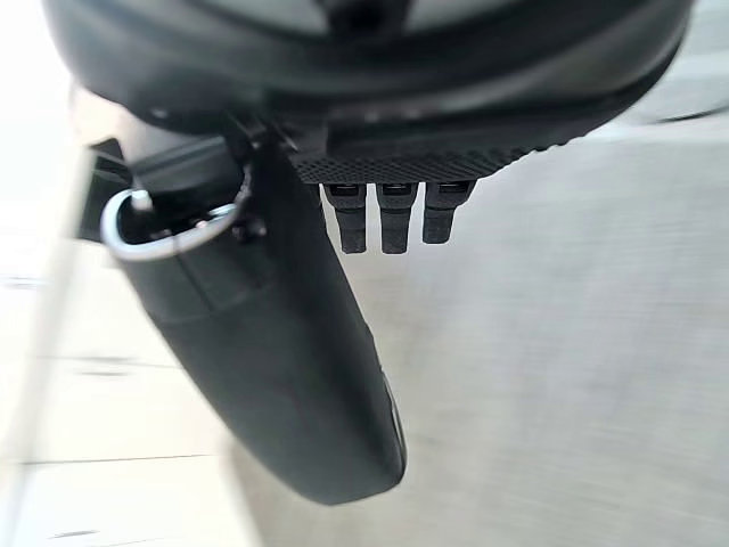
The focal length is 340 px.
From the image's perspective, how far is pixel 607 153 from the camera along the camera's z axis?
2.133 feet

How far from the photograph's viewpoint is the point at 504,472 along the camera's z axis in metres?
0.65

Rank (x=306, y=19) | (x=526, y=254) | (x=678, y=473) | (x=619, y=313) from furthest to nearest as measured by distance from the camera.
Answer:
(x=526, y=254), (x=619, y=313), (x=678, y=473), (x=306, y=19)

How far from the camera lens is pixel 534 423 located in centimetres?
63.2

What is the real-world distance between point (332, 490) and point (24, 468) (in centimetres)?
161.2

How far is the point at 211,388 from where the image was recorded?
0.05m

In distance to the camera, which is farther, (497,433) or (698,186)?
(497,433)

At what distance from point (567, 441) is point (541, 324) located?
8.02 inches

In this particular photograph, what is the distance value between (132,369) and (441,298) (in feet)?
3.63

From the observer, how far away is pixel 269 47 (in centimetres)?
4.3

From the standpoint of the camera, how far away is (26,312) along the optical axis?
99.3cm

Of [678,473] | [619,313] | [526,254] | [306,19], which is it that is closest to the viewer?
[306,19]

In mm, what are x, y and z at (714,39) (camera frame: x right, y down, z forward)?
(582, -410, 559)

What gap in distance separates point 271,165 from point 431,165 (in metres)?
0.04

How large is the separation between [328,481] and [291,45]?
2.76 inches

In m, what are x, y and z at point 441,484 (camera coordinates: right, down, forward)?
(0.149, 0.433, 0.737)

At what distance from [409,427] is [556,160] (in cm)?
68.3

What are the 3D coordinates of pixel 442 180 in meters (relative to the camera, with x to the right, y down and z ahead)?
(0.018, -0.026, 0.088)

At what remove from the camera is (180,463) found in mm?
1398

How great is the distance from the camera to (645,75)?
0.210 ft

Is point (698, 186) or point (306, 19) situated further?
point (698, 186)

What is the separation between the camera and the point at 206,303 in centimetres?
4.6

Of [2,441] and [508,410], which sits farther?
[2,441]
